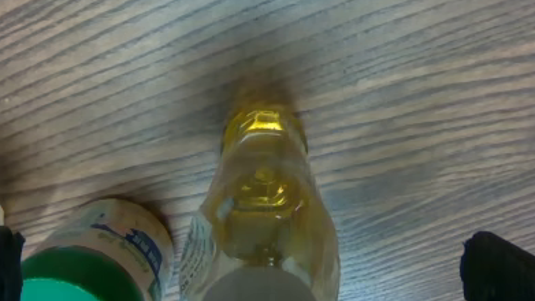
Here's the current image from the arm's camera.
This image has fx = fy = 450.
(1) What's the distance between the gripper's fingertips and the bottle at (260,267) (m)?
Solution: Roughly 0.007 m.
